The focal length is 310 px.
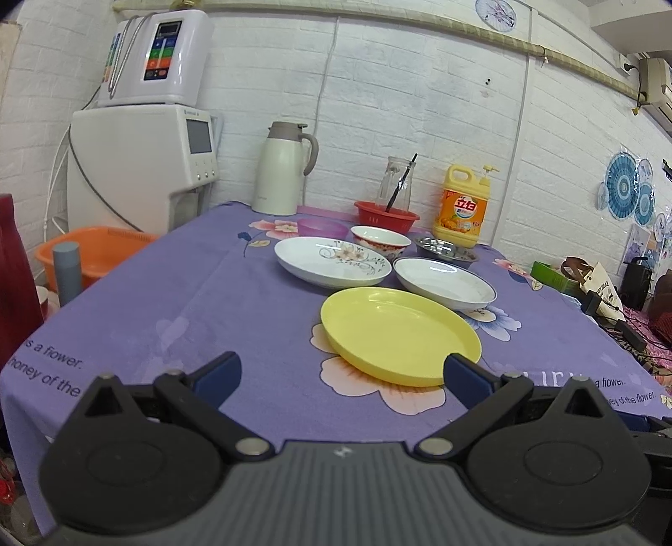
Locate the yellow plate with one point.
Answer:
(399,334)

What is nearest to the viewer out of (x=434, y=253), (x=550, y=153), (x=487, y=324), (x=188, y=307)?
(x=188, y=307)

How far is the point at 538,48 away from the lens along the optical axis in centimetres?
71.3

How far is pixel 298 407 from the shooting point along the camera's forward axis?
222 mm

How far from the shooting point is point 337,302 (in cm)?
36.4

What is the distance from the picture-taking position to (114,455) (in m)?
0.045

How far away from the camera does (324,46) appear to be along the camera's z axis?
76.2 cm

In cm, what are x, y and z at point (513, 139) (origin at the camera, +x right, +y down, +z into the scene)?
(57.8, -48.3, 89.4)

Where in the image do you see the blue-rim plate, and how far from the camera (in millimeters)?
(445,282), 527 millimeters

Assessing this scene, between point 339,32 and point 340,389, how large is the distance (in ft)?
3.225

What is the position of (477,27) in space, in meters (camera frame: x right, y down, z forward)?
(0.425, -0.817, 0.705)

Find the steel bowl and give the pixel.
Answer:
(445, 250)

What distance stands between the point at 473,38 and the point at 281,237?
3.024 feet

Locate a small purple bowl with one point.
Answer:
(321, 227)

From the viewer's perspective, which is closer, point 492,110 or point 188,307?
point 188,307

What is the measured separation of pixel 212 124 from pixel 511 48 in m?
1.035

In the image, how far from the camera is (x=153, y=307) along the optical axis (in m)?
0.293

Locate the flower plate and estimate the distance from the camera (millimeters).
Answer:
(332, 261), 527 millimeters

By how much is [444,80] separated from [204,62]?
2.412 ft

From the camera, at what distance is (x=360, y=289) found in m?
0.398

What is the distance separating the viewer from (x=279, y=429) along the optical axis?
7.74 inches

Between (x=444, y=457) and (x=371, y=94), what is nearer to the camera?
(x=444, y=457)

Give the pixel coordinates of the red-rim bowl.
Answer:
[380, 242]
